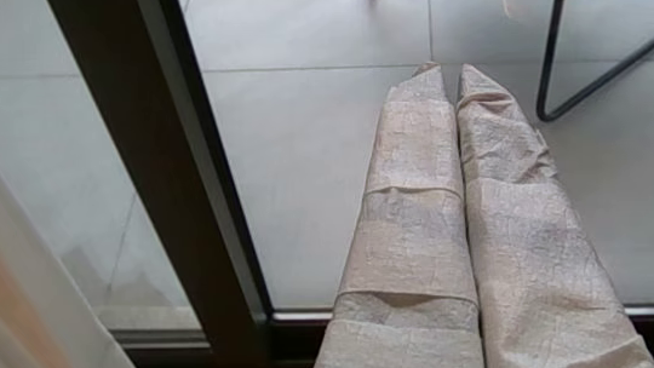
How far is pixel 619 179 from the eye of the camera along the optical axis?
1241 millimetres

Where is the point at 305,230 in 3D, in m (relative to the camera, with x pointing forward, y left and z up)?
(1.234, 0.032, -0.075)

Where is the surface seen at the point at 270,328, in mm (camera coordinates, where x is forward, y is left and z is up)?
(1112, 77, -203)

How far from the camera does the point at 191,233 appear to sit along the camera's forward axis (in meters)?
0.887

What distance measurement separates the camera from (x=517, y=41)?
143.9 cm

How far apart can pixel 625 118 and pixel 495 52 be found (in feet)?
0.872

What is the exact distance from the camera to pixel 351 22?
151.8cm

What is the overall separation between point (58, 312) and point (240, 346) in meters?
0.373

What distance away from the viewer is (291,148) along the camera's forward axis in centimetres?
134.5

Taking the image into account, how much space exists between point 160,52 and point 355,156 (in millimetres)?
637

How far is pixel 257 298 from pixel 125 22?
47.0cm

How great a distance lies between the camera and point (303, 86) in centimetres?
143.2

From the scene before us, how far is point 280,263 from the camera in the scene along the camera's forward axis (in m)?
1.202

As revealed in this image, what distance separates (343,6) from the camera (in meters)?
1.543

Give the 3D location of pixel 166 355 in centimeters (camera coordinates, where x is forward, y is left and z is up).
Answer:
(114.8, 22.5, -24.4)

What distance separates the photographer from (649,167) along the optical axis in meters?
1.248
